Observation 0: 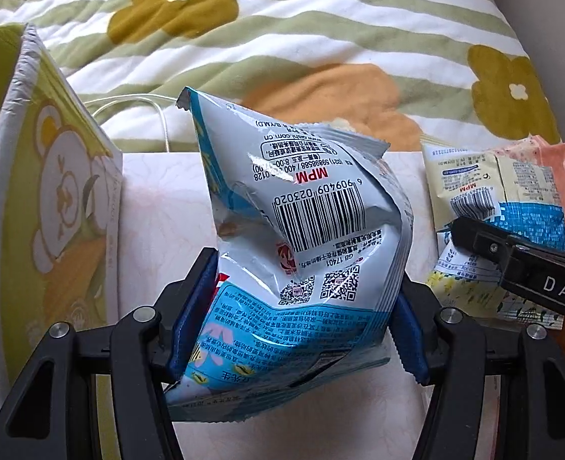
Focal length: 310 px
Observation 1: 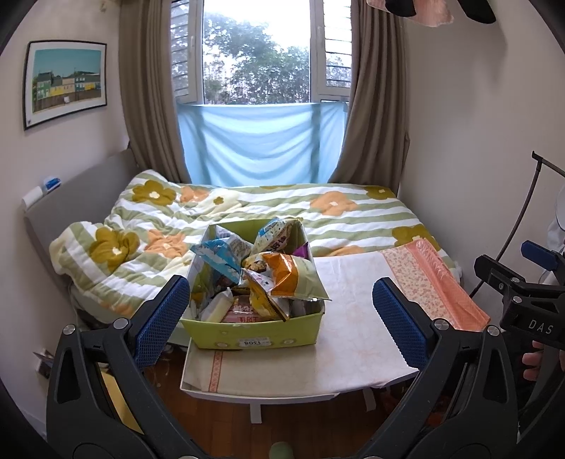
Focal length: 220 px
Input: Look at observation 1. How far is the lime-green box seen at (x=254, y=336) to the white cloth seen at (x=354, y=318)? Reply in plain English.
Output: The actual distance between the lime-green box seen at (x=254, y=336) and the white cloth seen at (x=354, y=318) is close to 23.3 cm.
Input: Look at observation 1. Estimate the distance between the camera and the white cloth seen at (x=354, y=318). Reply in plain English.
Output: The camera is separated from the white cloth seen at (x=354, y=318) by 42.7 cm.
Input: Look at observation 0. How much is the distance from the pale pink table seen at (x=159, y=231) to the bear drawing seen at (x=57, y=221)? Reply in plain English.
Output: A straight line from the pale pink table seen at (x=159, y=231) to the bear drawing seen at (x=57, y=221) would be 8.5 cm long.
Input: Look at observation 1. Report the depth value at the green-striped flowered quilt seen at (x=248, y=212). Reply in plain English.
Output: Relative to the camera, the green-striped flowered quilt seen at (x=248, y=212) sits at a depth of 122.8 cm.
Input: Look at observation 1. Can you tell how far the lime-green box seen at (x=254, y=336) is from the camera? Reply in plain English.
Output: Looking through the camera, the lime-green box seen at (x=254, y=336) is about 32.2 cm away.
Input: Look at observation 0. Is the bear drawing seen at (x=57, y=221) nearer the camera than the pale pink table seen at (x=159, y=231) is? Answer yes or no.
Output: yes
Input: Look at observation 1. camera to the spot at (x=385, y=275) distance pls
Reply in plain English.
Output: From the lens, the spot at (x=385, y=275) is about 54.4 cm away.
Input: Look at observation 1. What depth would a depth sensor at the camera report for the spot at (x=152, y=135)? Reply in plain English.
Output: Looking through the camera, the spot at (x=152, y=135) is about 131.4 cm away.
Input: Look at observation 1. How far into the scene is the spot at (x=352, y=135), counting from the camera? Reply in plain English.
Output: The camera sees the spot at (x=352, y=135) at a depth of 140.0 cm.
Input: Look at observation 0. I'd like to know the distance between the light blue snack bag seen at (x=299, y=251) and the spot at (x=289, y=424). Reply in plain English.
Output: From the light blue snack bag seen at (x=299, y=251) to the spot at (x=289, y=424) it is 13.1 cm.
